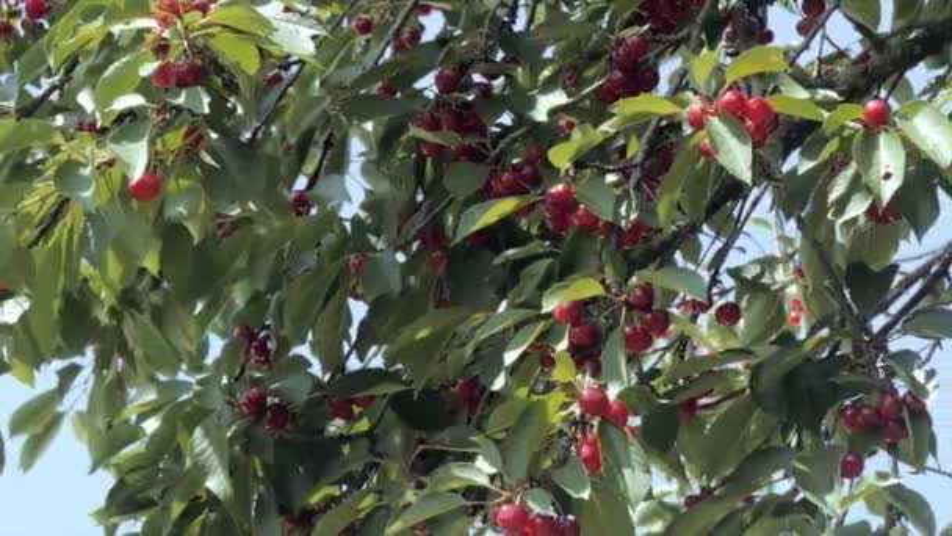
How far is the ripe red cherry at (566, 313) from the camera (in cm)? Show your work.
Edge pixels: (552, 312), (584, 312)
Actual size ~ 2.2 cm
Size in pixels = 584 - 552 = 32 px
Focal length ~ 3360 px
Depth = focal length * actual size / size in pixels = 3360 * 2.2 / 32 = 231.0 cm
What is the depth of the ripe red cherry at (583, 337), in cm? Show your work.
Edge pixels: (568, 335), (598, 335)
Actual size ~ 2.0 cm
Size in pixels = 598 - 568 = 30 px
Depth = focal length * actual size / size in pixels = 3360 * 2.0 / 30 = 224.0 cm
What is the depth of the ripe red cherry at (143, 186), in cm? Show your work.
Edge pixels: (128, 187), (162, 187)
Actual size ~ 2.3 cm
Size in pixels = 162 - 128 = 34 px
Depth = focal length * actual size / size in pixels = 3360 * 2.3 / 34 = 227.3 cm
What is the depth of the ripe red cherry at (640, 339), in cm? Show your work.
Edge pixels: (624, 339), (653, 339)
Actual size ~ 2.0 cm
Size in pixels = 653 - 624 = 29 px
Depth = focal length * actual size / size in pixels = 3360 * 2.0 / 29 = 231.7 cm
